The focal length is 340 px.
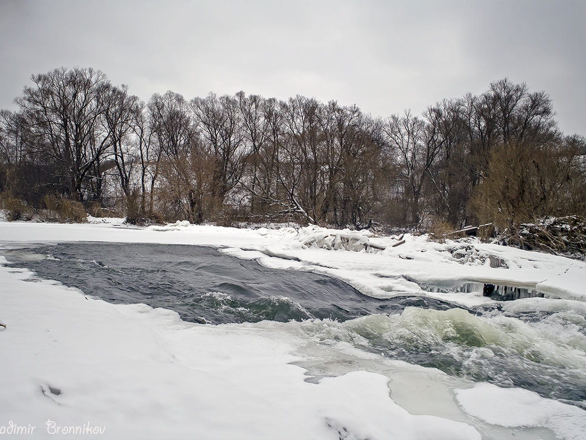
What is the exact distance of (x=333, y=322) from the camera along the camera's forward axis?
14.6ft

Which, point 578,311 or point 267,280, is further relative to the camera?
point 267,280

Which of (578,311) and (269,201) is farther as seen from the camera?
(269,201)

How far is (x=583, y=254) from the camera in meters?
8.79

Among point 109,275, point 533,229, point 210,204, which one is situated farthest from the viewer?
point 210,204

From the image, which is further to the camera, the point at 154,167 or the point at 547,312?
the point at 154,167

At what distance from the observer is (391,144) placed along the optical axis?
29970 millimetres

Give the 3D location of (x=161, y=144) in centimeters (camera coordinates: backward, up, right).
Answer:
(-2983, 660, -1149)

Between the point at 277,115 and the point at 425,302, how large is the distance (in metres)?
25.8

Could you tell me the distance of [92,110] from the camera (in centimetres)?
2691

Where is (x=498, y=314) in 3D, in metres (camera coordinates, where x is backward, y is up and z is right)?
(-5.04, -1.35, 2.95)

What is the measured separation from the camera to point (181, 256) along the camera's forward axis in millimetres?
8940

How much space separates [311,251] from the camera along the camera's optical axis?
1023cm

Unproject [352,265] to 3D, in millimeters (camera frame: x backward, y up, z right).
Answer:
(-7966, -1042, 1371)

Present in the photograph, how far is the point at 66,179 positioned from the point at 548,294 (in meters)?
30.4

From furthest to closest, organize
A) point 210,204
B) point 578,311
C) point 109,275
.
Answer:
1. point 210,204
2. point 109,275
3. point 578,311

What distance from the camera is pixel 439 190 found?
1026 inches

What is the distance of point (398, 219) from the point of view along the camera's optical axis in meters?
25.9

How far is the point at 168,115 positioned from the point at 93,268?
26.2 m

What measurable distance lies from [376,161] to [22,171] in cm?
2798

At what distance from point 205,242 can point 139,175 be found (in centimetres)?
2134

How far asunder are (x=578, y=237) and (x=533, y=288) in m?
4.40

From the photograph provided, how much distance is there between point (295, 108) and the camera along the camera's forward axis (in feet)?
91.5
